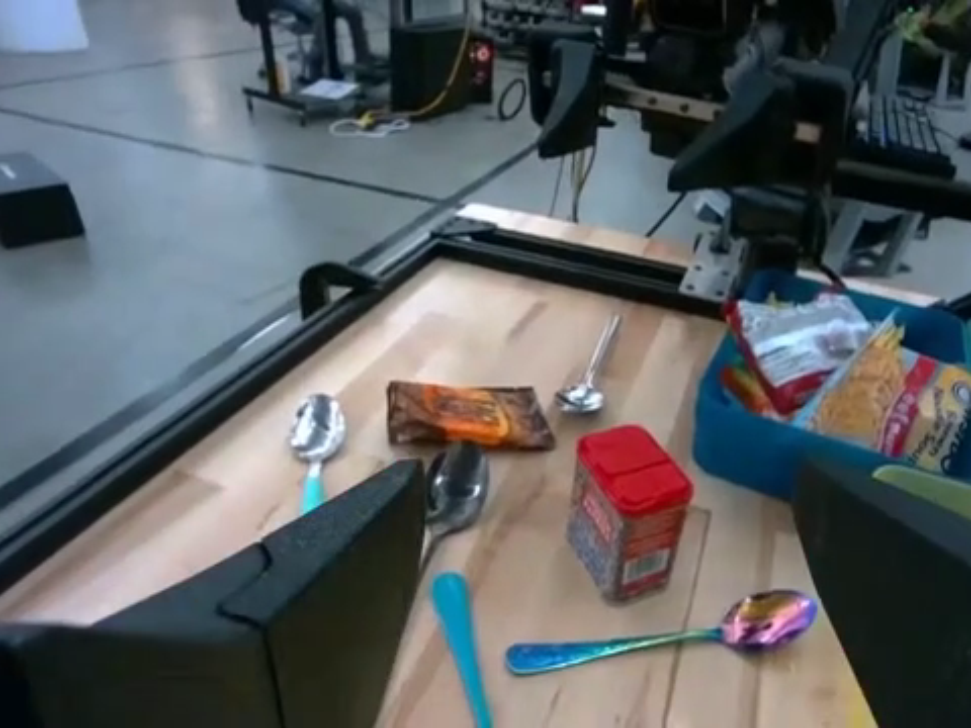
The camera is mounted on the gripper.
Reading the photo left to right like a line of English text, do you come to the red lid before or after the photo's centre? After
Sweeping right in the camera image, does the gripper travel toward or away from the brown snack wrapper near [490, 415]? Away from
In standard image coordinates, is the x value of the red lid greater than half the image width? Yes
